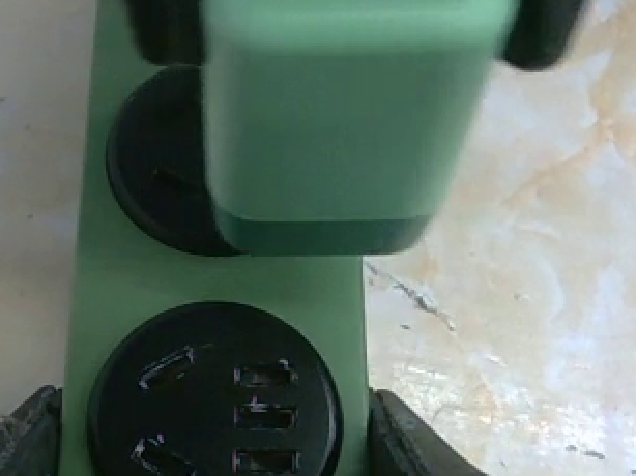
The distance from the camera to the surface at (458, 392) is 6.5 inches.
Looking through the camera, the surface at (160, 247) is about 5.4 inches away.
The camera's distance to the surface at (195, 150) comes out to 5.6 inches.
